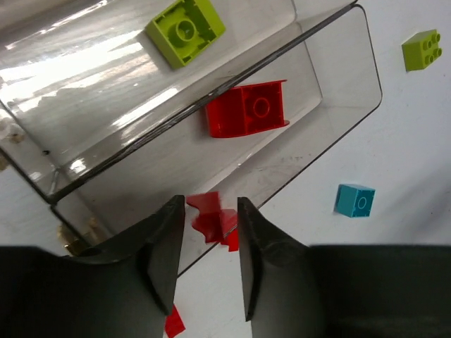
Before I do anything, I need to know how wide the red lego at <249, 109> is.
A. 0.031 m
B. 0.065 m
A
How far is the red lego at <249, 109> away from the yellow-green square brick at <421, 49>?
A. 0.243 m
B. 0.123 m
A
how long is the thing, the red lego at <249, 109>
A. 0.031 m
B. 0.052 m
B
